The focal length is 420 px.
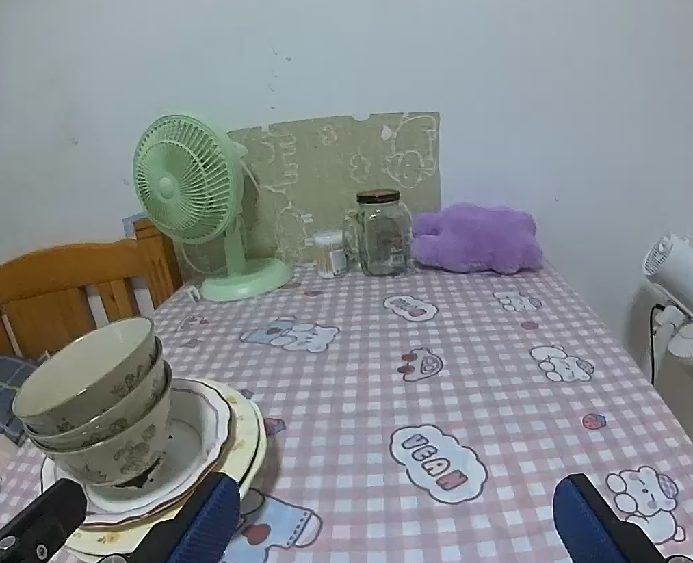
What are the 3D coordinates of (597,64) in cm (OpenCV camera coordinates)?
(44.4, -43.8, 61.8)

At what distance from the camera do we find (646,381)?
0.351m

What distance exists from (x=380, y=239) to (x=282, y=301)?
187mm

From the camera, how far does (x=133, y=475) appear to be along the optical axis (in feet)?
0.797

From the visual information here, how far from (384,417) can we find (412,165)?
0.516m

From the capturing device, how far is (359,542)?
0.775ft

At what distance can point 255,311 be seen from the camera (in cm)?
62.6

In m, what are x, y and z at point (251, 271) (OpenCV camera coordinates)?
(-0.169, -0.020, 0.741)

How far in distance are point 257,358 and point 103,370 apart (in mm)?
216

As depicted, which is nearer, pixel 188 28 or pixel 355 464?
pixel 355 464

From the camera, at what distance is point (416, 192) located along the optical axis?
2.493 feet

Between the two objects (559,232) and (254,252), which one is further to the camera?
(254,252)

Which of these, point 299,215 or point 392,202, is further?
point 299,215

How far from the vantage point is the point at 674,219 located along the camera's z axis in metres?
0.683

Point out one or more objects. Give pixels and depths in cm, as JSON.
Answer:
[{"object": "fan", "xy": [193, 201], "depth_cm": 59.1}, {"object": "table", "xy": [467, 372], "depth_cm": 41.2}, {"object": "stacked bowls", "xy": [98, 412], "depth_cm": 21.4}]

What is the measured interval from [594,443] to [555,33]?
0.710 metres

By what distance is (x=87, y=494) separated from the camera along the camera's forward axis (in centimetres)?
25.8

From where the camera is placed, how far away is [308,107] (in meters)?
0.731
